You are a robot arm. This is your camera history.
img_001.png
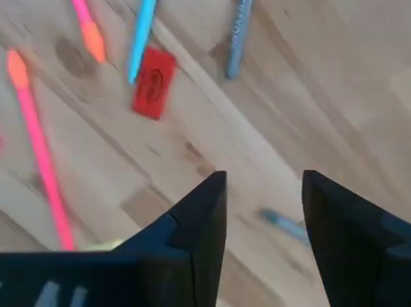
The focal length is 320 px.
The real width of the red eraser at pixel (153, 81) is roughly 22 mm.
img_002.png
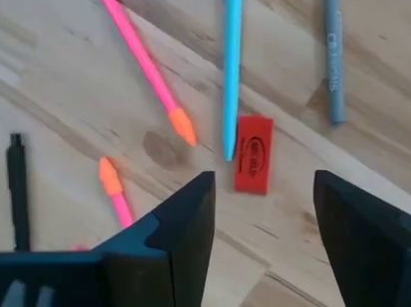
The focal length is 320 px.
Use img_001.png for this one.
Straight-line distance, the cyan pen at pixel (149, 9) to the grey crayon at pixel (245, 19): 60 mm.
